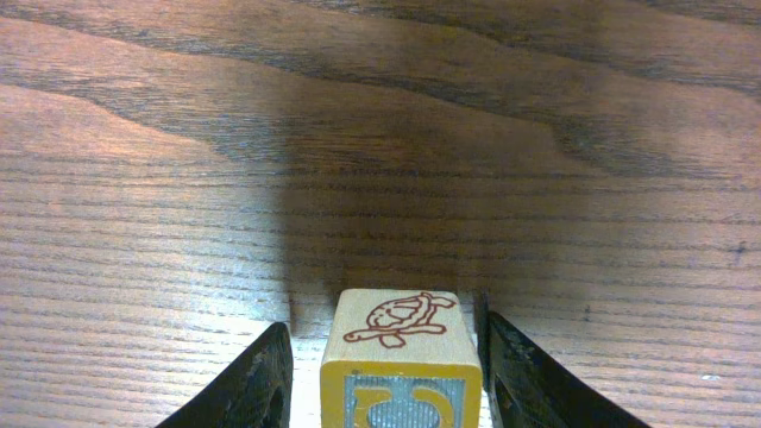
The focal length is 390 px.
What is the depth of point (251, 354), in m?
0.077
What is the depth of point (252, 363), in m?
0.074
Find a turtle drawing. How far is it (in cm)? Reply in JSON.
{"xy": [400, 316], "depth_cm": 8.5}
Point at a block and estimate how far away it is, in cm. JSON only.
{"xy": [400, 370], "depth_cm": 7.1}
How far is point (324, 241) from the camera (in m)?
0.097
